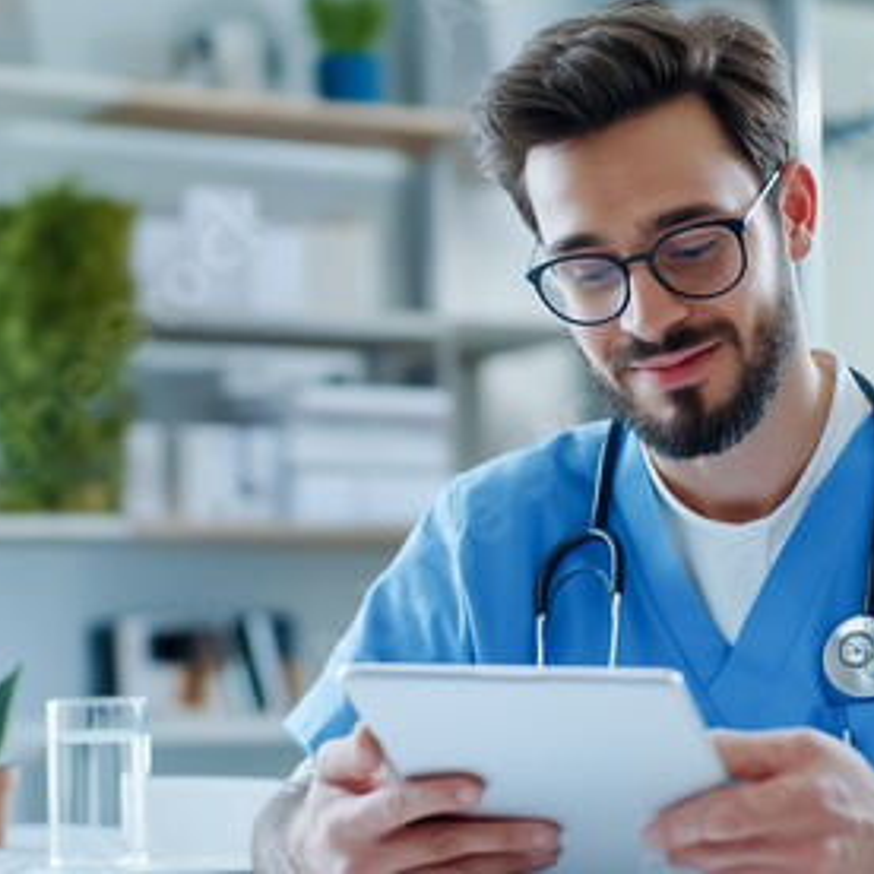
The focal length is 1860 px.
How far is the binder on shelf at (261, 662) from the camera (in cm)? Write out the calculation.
Edges: (252, 609), (280, 715)
Real span ≈ 20.0 cm
Span in the image = √((280 - 252)² + (715 - 609)²) = 110 px
Depth = focal length × real span / span in the image = 1860 × 20.0 / 110 = 338.2 cm
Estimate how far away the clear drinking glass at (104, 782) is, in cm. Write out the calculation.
Edges: (98, 697), (98, 867)
Real span ≈ 13.8 cm
Span in the image = 867 - 697 = 170 px
Depth = focal length × real span / span in the image = 1860 × 13.8 / 170 = 151.0 cm
